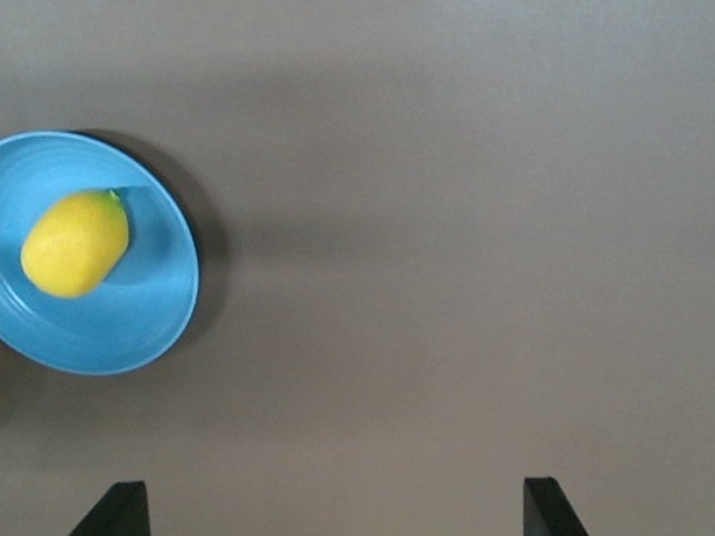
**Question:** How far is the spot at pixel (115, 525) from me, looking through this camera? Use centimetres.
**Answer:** 13.3 centimetres

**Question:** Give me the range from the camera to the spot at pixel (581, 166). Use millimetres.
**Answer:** 455 millimetres

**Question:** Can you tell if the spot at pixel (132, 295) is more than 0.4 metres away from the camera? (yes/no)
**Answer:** yes

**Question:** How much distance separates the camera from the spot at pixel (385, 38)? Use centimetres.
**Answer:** 43.6 centimetres

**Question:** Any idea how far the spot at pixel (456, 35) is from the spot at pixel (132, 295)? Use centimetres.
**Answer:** 32.0 centimetres

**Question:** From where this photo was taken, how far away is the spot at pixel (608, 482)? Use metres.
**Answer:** 0.554 metres

